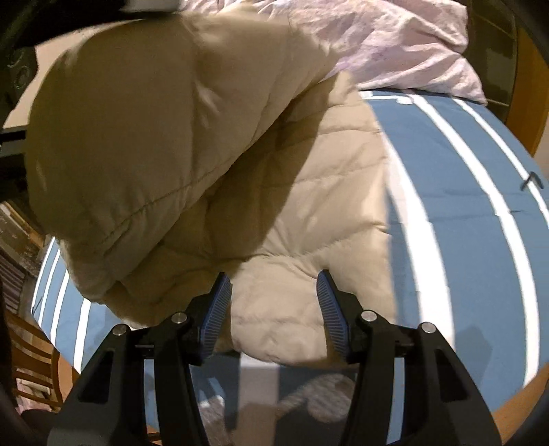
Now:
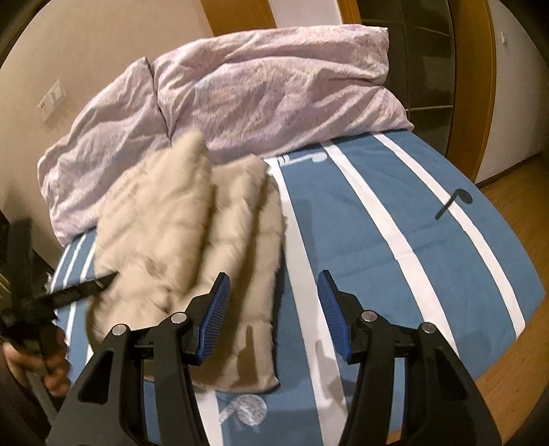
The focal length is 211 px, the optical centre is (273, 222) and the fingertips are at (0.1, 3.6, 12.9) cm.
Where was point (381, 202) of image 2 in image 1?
[475, 157]
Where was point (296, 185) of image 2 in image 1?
[386, 118]
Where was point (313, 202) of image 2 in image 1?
[409, 138]
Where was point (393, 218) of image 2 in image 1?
[489, 175]
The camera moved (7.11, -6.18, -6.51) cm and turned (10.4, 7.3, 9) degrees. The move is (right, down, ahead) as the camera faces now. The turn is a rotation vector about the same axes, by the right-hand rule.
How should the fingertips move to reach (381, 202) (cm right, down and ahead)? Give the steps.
In image 1: (475, 157)
Lens distortion: too large to triangulate
Depth ≈ 29.0 cm
Right of the camera ≈ 16.2 cm
Down from the camera ≈ -3.0 cm
From the fingertips = (right, down, depth) - fingertips = (16.2, -3.0, 29.0) - (0.1, 3.6, 12.9) = (16.1, -6.6, 16.1) cm
Would closing now pinch that exact spot? no
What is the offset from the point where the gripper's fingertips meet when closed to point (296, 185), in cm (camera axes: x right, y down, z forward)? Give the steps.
In image 1: (386, 118)
Lens distortion: too large to triangulate
Depth ≈ 36.3 cm
Right of the camera = (x - centre x) × depth / focal length = (296 - 273) × 36.3 / 211 = 4.0 cm
Down from the camera = (y - centre y) × depth / focal length = (185 - 222) × 36.3 / 211 = -6.4 cm
From the fingertips = (right, down, depth) - fingertips = (4.0, -6.4, 36.3) - (0.1, 3.6, 12.9) = (3.9, -10.0, 23.4) cm
Would closing now pinch that exact spot? no
